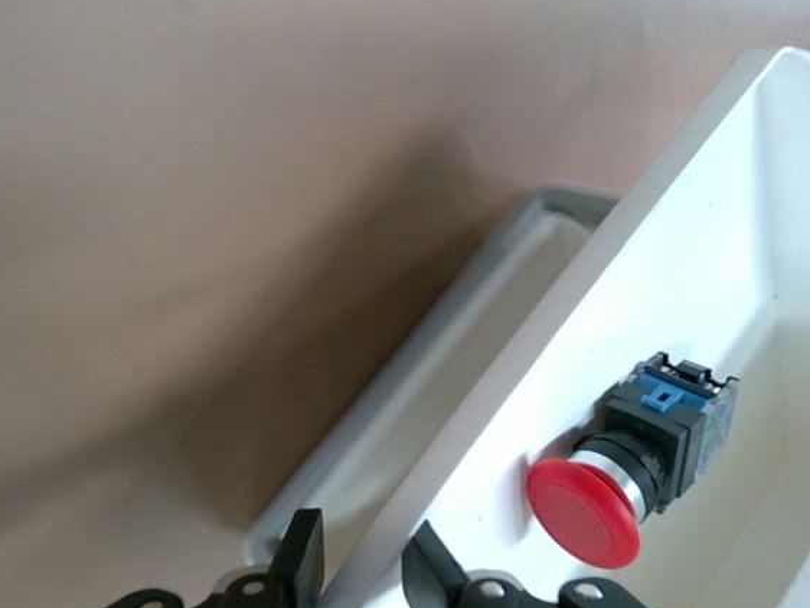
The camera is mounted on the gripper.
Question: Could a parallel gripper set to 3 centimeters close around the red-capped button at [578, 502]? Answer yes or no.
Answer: no

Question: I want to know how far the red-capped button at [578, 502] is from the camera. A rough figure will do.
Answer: 8 inches

